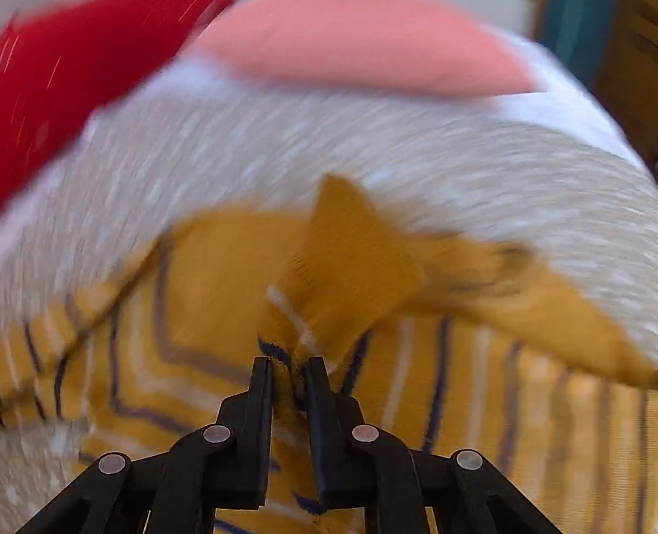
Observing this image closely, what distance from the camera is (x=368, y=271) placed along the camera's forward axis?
0.15 meters

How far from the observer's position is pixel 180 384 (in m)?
0.17

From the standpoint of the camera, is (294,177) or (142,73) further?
(142,73)

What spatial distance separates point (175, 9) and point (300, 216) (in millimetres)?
596

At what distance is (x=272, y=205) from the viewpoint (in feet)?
0.88

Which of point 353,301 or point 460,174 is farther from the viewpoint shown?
point 460,174

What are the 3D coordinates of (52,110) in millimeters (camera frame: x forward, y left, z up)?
(283, 333, 202)

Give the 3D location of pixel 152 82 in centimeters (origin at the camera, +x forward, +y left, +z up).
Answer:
(44.1, 27.6, 30.6)

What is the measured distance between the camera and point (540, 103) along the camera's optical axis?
17.23 inches

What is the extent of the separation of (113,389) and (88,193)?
0.709 ft

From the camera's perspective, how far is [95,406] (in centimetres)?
15.3

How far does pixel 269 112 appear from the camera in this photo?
0.34 meters

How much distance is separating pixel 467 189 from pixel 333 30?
0.22 m

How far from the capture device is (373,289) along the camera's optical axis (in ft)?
0.47

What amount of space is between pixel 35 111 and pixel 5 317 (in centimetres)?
25.3

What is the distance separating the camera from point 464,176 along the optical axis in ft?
0.97

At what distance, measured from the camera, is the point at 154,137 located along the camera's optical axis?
1.028 feet

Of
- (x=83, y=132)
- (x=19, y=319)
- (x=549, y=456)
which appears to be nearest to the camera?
(x=549, y=456)

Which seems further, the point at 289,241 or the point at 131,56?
the point at 131,56

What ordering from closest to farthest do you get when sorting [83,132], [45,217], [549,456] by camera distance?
[549,456] < [45,217] < [83,132]

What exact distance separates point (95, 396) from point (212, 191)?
18.8 cm

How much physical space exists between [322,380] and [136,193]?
268 millimetres

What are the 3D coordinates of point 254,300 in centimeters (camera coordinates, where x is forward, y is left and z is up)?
(19.7, 4.4, -2.0)
